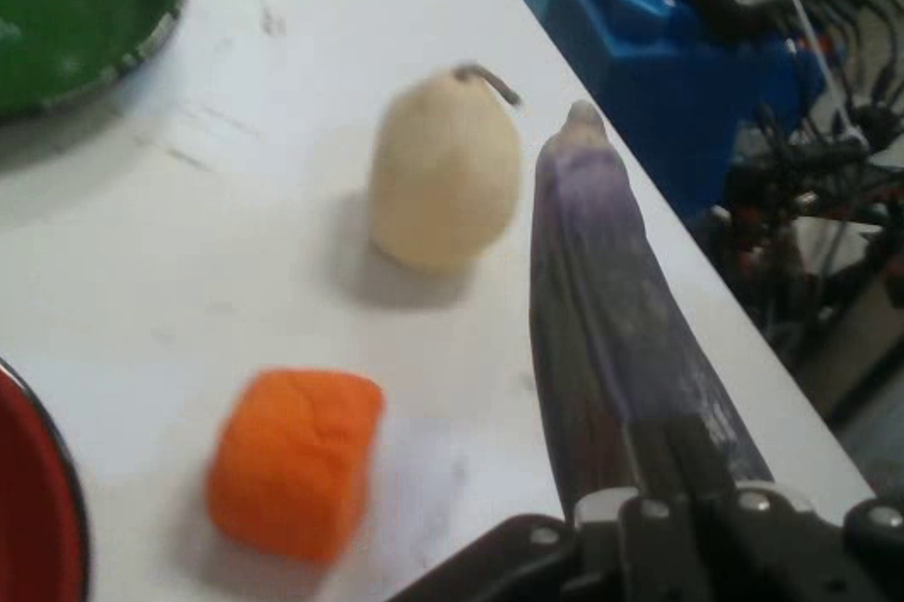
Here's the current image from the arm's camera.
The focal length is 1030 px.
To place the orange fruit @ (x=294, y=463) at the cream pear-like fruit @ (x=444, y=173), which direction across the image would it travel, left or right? right
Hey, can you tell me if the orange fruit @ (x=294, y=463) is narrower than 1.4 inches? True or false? false
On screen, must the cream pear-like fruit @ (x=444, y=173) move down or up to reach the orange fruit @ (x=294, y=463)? down
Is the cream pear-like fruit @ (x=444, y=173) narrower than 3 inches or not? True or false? true
